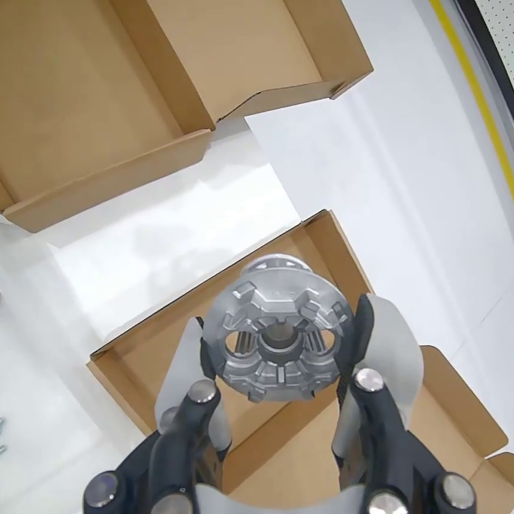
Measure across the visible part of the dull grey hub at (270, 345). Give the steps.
Real size ~ 5.7 cm
Opposite edges: (237, 390), (321, 277)
Size in the image = sqrt((321 - 237)**2 + (390 - 277)**2) = 141 px
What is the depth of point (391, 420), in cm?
7.7
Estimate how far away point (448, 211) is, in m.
1.355
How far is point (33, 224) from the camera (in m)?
0.274
